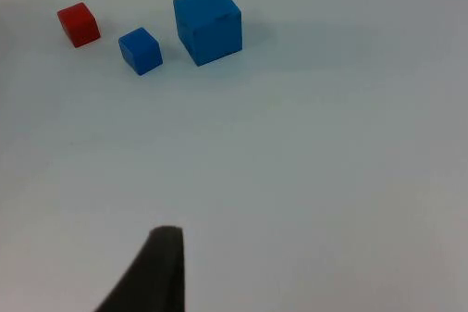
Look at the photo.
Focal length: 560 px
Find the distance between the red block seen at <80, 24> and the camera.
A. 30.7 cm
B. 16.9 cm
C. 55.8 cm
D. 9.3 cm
C.

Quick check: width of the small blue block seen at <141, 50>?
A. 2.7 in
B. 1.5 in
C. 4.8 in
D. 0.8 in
B.

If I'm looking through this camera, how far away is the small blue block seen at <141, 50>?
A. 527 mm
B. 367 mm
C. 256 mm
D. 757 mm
A.

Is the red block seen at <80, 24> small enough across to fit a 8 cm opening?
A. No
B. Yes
B.

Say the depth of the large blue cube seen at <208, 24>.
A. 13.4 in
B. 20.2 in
B.

